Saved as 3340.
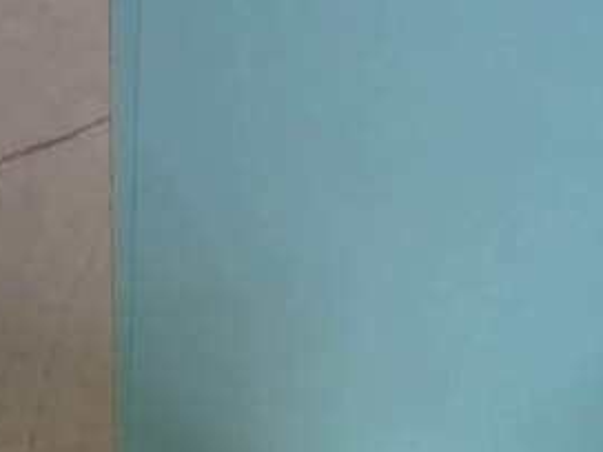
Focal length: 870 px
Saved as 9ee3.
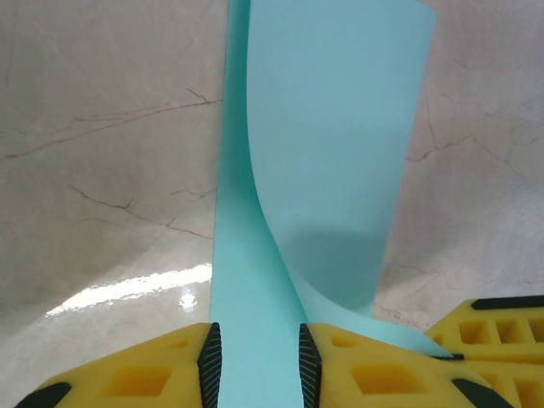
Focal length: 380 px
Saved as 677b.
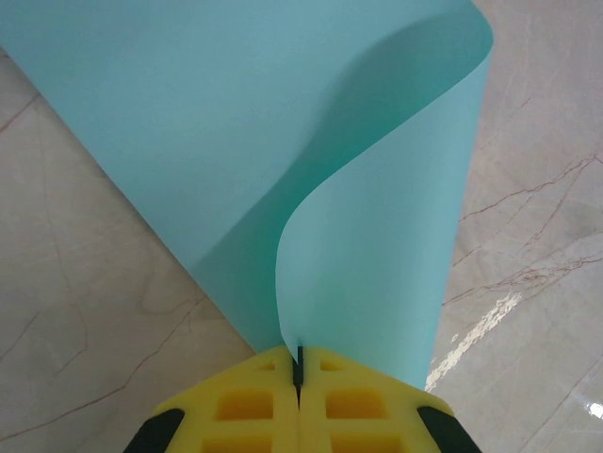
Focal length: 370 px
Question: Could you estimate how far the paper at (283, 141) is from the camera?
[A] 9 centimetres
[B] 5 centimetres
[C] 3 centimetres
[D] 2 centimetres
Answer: [A] 9 centimetres

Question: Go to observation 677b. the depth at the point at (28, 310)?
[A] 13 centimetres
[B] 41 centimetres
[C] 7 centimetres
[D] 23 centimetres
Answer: [C] 7 centimetres

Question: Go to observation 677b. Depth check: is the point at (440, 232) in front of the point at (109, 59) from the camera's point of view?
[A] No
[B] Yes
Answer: [A] No

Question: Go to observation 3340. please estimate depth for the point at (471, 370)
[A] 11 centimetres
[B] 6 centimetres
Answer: [A] 11 centimetres

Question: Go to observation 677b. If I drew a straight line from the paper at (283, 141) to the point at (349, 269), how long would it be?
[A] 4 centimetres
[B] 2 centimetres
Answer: [A] 4 centimetres

